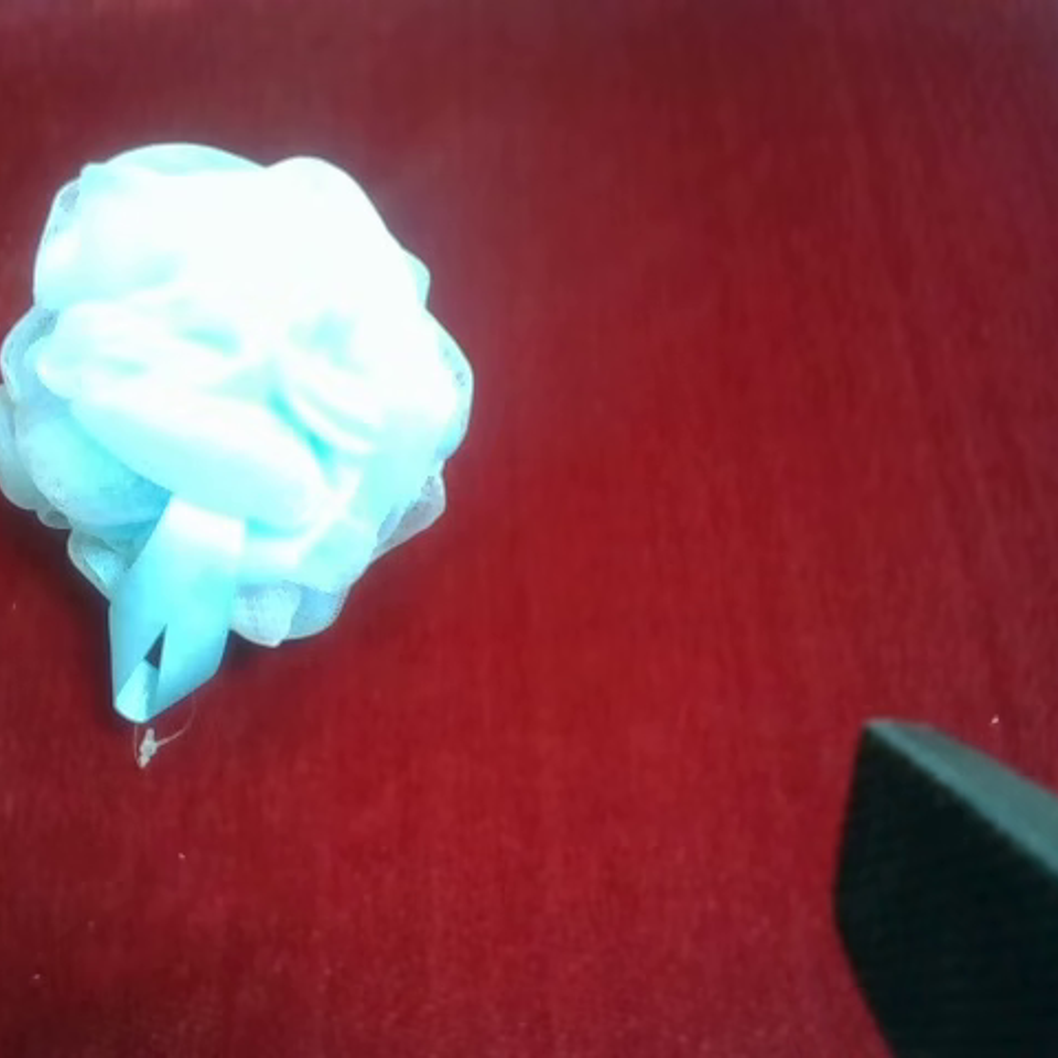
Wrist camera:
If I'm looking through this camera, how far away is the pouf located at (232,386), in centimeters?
Looks like 34 centimeters.
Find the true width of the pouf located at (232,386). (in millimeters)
Around 138 millimeters, I'd say.
